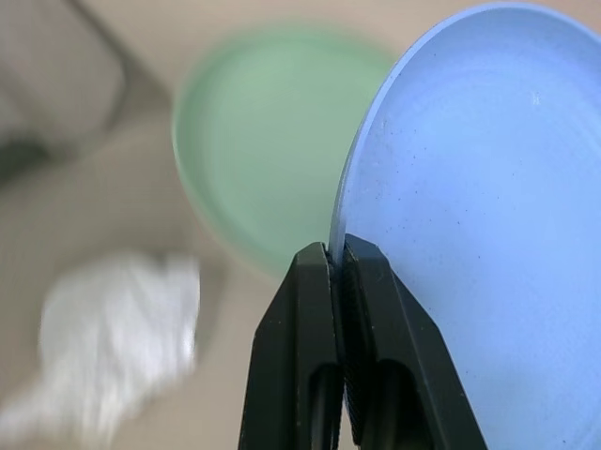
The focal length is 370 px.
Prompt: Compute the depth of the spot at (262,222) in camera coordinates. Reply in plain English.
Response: Somewhere near 8 inches.

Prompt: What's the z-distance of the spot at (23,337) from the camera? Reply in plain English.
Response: 7 inches or so.

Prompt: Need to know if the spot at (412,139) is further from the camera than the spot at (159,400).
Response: No.

